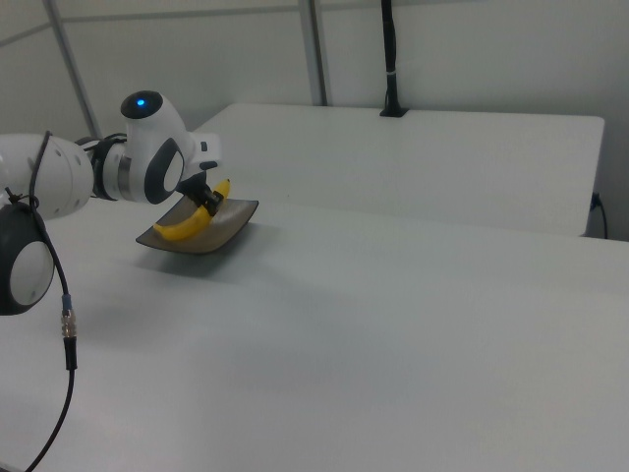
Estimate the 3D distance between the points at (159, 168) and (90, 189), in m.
0.191
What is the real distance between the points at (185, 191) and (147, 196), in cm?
18.2
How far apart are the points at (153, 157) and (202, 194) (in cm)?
22.1
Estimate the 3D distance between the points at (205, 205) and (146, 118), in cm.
30.3
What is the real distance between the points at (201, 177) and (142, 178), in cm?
20.8
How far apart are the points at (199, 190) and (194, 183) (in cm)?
3.1
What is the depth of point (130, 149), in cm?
95.9
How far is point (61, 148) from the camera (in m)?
0.741
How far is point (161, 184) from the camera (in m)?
0.972
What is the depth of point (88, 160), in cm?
78.1
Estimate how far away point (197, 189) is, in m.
1.158
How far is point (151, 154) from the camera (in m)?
0.962
